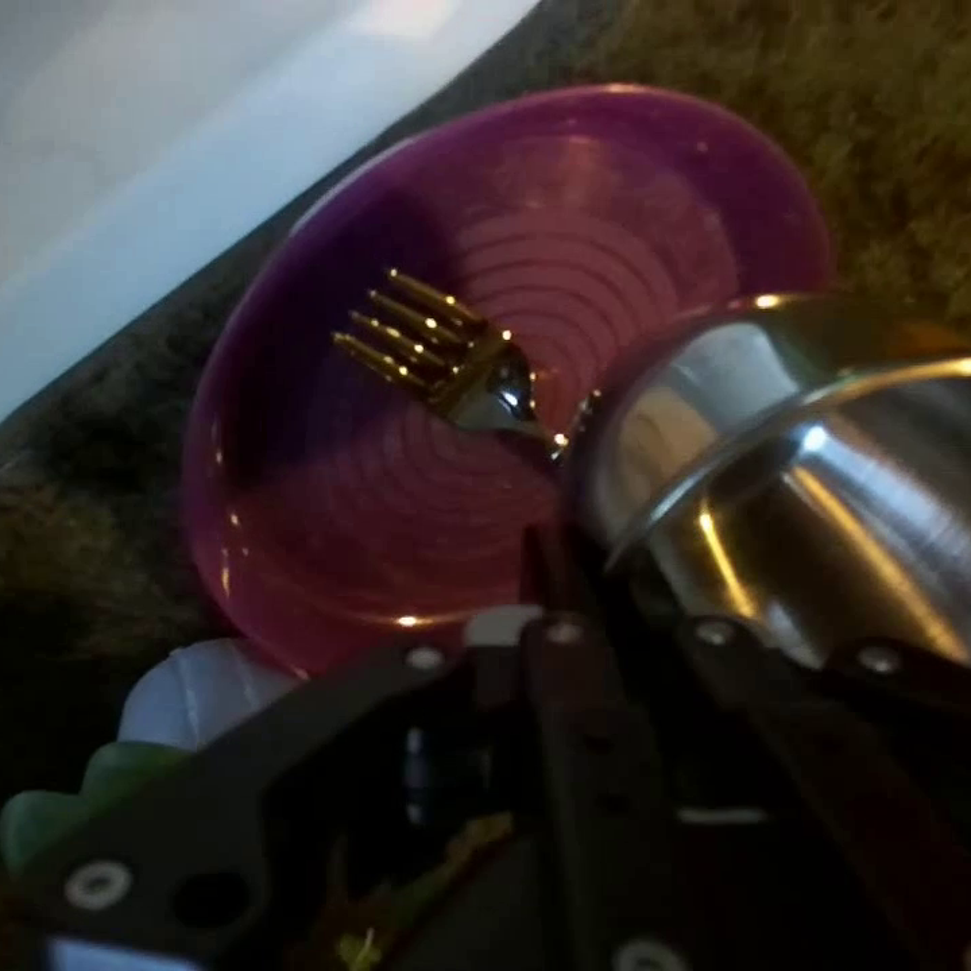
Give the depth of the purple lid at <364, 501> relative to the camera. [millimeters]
~279 mm

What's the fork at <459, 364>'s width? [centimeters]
~2.7 cm

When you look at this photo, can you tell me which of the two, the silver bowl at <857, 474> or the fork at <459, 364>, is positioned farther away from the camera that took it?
the fork

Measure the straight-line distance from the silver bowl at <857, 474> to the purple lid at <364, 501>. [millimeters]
~133 mm

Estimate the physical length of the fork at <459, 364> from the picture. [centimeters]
~5.6 cm

